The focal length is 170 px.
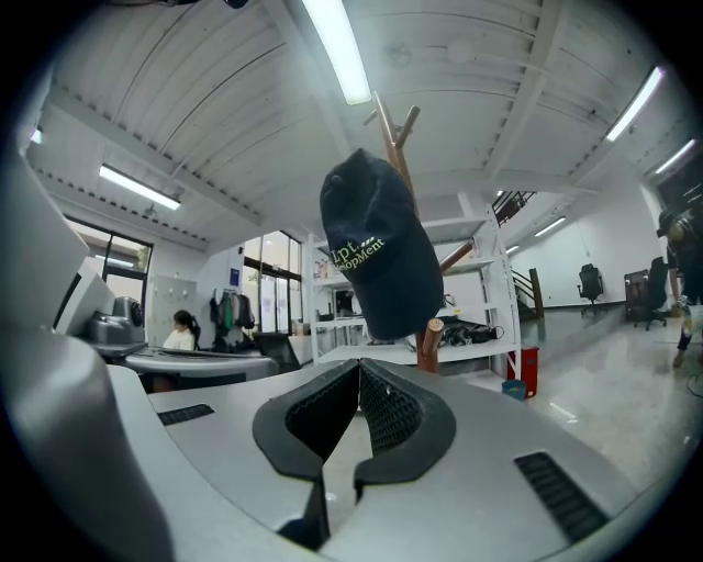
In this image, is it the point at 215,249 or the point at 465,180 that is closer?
the point at 465,180

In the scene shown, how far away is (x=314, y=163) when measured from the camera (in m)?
1.659

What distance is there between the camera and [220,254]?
10.662ft

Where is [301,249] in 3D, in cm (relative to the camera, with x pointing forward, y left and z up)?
(646.9, 234.9, 131.3)

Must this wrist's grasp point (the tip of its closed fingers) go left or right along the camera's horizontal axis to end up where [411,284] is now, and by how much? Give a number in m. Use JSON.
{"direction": "right", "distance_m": 0.062}

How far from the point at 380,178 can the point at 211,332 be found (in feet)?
14.510

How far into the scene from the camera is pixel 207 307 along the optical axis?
2.825m

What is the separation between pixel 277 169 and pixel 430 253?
2240 mm

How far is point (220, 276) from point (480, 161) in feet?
17.592

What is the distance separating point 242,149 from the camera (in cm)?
124.4

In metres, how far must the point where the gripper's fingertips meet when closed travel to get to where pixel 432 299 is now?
0.114

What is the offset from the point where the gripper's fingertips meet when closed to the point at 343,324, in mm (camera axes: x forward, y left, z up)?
(1373, 137, -338)

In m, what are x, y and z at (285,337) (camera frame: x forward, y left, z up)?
(1.311, 0.637, -0.481)

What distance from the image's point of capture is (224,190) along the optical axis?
1.728m

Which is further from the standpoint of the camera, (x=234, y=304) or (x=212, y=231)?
(x=234, y=304)

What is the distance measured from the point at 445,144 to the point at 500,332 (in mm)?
2143

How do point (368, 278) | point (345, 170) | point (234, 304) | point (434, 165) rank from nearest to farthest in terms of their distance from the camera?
1. point (368, 278)
2. point (345, 170)
3. point (434, 165)
4. point (234, 304)

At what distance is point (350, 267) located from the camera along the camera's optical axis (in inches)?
7.23

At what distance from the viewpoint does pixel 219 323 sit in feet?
9.730

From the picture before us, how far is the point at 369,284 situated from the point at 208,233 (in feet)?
13.154

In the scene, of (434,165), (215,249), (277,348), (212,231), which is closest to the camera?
(277,348)

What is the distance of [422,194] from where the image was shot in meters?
1.993

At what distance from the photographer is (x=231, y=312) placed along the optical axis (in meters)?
3.146

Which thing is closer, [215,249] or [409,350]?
[409,350]

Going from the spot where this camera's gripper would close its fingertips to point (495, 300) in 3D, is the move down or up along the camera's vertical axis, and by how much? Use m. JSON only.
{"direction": "down", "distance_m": 0.146}

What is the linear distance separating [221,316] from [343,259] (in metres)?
4.214

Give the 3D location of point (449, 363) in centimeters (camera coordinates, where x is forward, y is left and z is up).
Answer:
(168.2, -106.5, -96.6)
